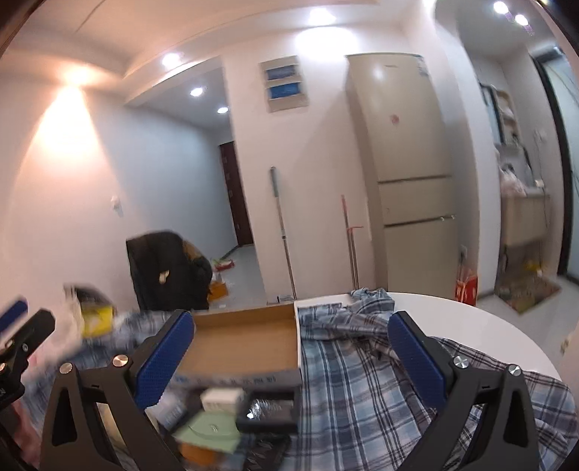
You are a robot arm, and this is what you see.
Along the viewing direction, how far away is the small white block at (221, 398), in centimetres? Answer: Around 24 cm.
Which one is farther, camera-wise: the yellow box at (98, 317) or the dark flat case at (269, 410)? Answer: My answer is the yellow box.
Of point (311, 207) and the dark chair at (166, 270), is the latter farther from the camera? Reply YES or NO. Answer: NO
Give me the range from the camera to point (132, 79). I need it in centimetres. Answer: It's roughly 149 cm from the lens.
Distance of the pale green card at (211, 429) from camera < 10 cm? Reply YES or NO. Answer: NO
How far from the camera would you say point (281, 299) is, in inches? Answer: It's about 77 in away.
